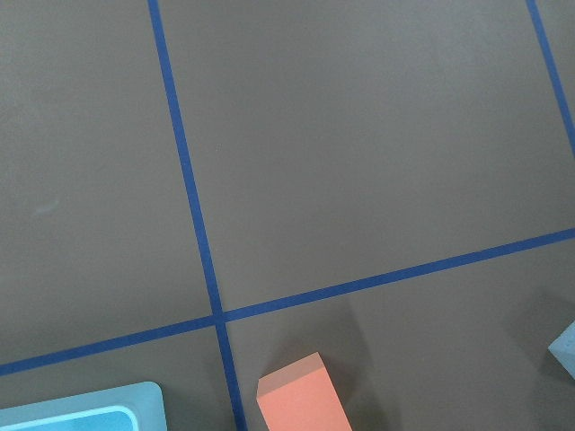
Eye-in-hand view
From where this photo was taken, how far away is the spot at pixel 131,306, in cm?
40.6 cm
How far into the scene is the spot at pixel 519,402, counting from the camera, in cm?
41.3 cm
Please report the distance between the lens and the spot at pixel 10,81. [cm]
42.3 cm
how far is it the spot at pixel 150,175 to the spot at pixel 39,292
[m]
0.155 m
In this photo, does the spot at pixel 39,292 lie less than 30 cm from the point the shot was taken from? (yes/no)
no
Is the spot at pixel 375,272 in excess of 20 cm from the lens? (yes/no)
yes
